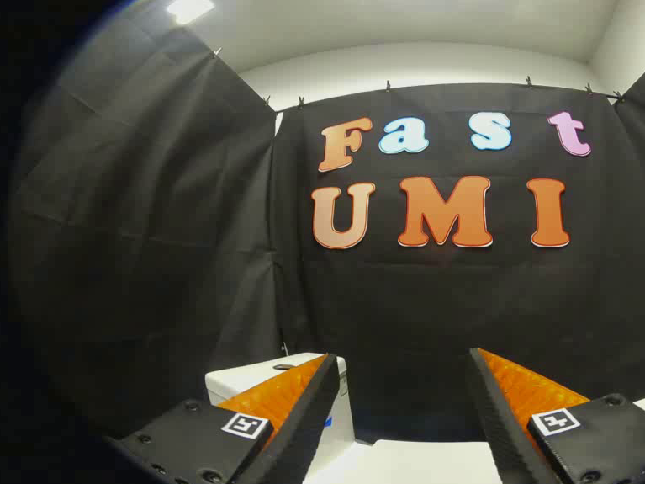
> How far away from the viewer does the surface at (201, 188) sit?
Around 1.26 meters
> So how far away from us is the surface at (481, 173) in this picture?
Around 0.98 meters
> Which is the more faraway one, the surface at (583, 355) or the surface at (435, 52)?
The surface at (435, 52)
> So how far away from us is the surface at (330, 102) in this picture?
Around 1.60 meters
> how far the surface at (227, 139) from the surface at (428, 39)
Around 1.86 meters
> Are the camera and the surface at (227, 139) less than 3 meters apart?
Yes
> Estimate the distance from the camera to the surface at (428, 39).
Around 1.60 meters
